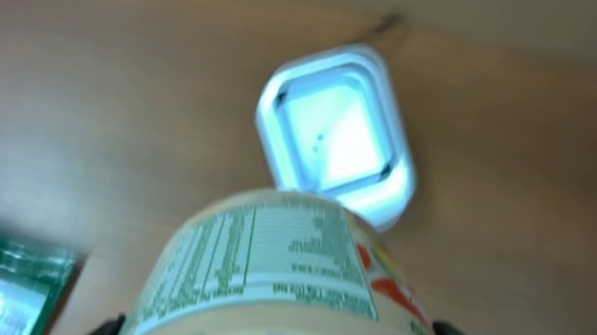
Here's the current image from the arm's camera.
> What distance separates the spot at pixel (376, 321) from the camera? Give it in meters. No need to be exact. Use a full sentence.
Along the camera's viewing axis, the spot at pixel (376, 321) is 0.07 m out.
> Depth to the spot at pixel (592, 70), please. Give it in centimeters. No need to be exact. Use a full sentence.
The camera is separated from the spot at pixel (592, 70) by 41 cm.
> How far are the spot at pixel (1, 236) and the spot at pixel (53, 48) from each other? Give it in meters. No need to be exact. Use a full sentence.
In the real scene, the spot at pixel (1, 236) and the spot at pixel (53, 48) are separated by 0.18 m, point to point.
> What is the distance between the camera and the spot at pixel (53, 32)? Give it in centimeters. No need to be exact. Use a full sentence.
Looking through the camera, the spot at pixel (53, 32) is about 39 cm away.
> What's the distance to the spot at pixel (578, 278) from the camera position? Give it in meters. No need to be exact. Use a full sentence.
The camera is separated from the spot at pixel (578, 278) by 0.35 m.
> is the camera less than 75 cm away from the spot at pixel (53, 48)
Yes
